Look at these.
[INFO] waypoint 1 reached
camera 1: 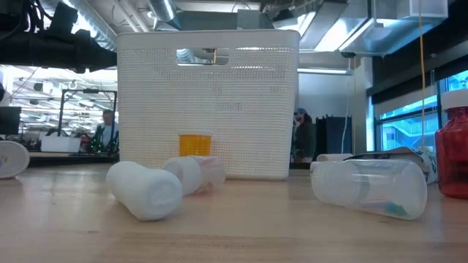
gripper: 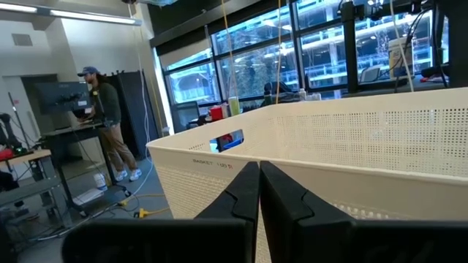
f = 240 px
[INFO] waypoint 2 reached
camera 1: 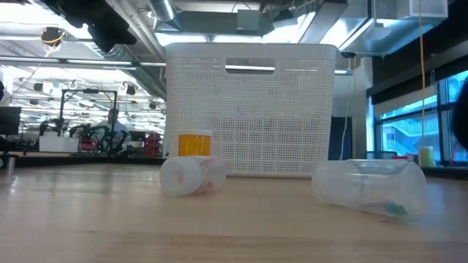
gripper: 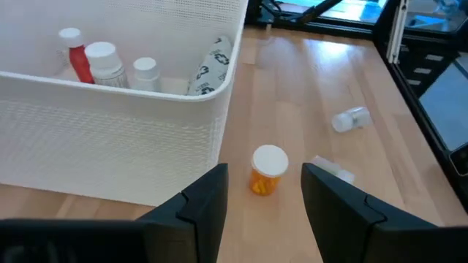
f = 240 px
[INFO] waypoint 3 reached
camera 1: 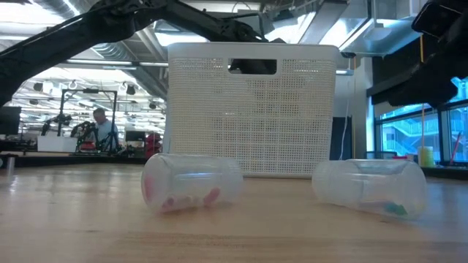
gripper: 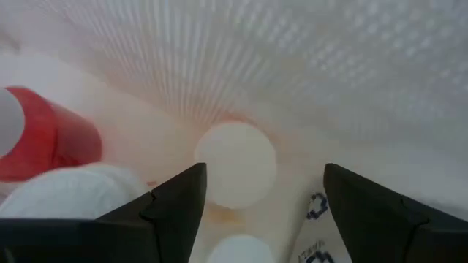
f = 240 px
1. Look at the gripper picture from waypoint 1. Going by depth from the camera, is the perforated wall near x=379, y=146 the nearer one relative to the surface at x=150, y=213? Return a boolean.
True
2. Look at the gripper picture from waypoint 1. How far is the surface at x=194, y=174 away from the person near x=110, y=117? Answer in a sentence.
Between the surface at x=194, y=174 and the person near x=110, y=117, the distance is 11.3 ft.
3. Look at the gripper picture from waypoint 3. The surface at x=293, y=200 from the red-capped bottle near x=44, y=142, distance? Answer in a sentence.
The distance of the surface at x=293, y=200 from the red-capped bottle near x=44, y=142 is about 0.5 ft.
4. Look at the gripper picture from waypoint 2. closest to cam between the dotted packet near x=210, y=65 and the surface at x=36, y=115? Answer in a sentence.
Of the dotted packet near x=210, y=65 and the surface at x=36, y=115, nearest the camera position is the surface at x=36, y=115.
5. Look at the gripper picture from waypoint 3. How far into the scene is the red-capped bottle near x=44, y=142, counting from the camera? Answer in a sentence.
The red-capped bottle near x=44, y=142 appears at a camera distance of 0.3 ft.
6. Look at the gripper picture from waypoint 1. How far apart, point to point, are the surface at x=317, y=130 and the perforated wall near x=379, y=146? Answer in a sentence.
The Euclidean distance from the surface at x=317, y=130 to the perforated wall near x=379, y=146 measures 0.3 ft.
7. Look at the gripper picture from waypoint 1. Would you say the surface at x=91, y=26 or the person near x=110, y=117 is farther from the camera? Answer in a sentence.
Of the two, the surface at x=91, y=26 and the person near x=110, y=117, the farther is the surface at x=91, y=26.
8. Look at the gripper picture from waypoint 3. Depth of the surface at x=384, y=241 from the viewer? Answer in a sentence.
Measured from the camera, the surface at x=384, y=241 is 0.2 ft away.
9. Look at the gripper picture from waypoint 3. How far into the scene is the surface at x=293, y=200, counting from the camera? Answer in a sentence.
The z-distance from the camera to the surface at x=293, y=200 is 0.6 ft.
